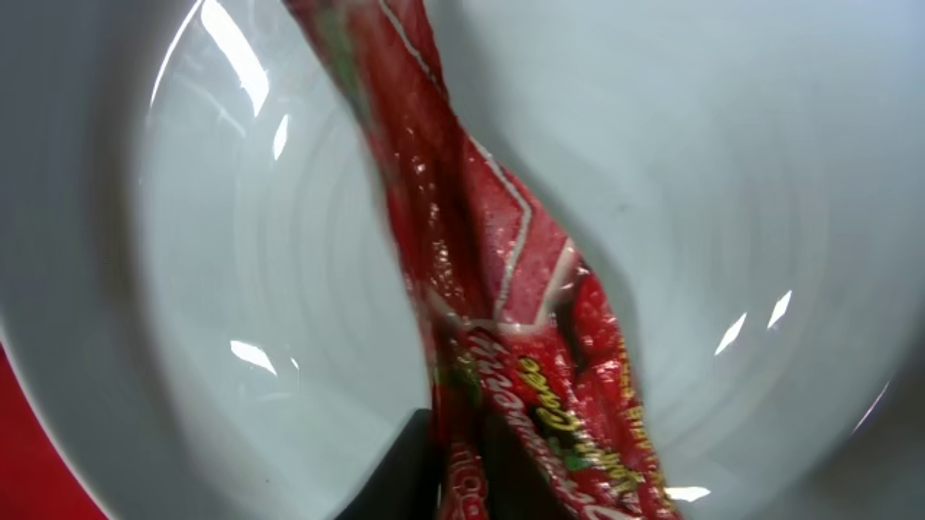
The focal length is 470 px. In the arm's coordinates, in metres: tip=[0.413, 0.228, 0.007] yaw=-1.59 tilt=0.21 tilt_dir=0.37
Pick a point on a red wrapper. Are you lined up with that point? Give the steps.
Red wrapper: pixel (515, 315)
Where the gripper would land: (459, 413)
Gap right in the picture: about 0.011 m
Gap up in the picture: about 0.025 m
Picture right, in the arm's axes = (cos(yaw), sin(yaw)) = (cos(-1.59), sin(-1.59)) = (-0.019, -1.000)
Picture up, in the arm's axes = (-sin(yaw), cos(yaw)) = (1.000, -0.019)
Move = gap right * picture right + gap up * picture up = 0.011 * (-0.019, -1.000) + 0.025 * (1.000, -0.019) = (0.025, -0.011) m
New position = tip + move = (0.413, 0.228) + (0.025, -0.011) = (0.438, 0.217) m
Distance to move = sqrt(0.025^2 + (-0.011)^2) = 0.027 m
Lined up (within 0.02 m)? 0.027 >= 0.02, so no
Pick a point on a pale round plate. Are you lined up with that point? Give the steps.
Pale round plate: pixel (704, 123)
Where the gripper would land: (459, 413)
Gap right in the picture: about 0.044 m
Gap up in the picture: about 0.061 m
Picture right, in the arm's axes = (cos(yaw), sin(yaw)) = (cos(-1.59), sin(-1.59)) = (-0.019, -1.000)
Picture up, in the arm's axes = (-sin(yaw), cos(yaw)) = (1.000, -0.019)
Move = gap right * picture right + gap up * picture up = 0.044 * (-0.019, -1.000) + 0.061 * (1.000, -0.019) = (0.060, -0.045) m
New position = tip + move = (0.413, 0.228) + (0.060, -0.045) = (0.473, 0.183) m
Distance to move = sqrt(0.060^2 + (-0.045)^2) = 0.075 m
Lined up (within 0.02 m)? 0.075 >= 0.02, so no
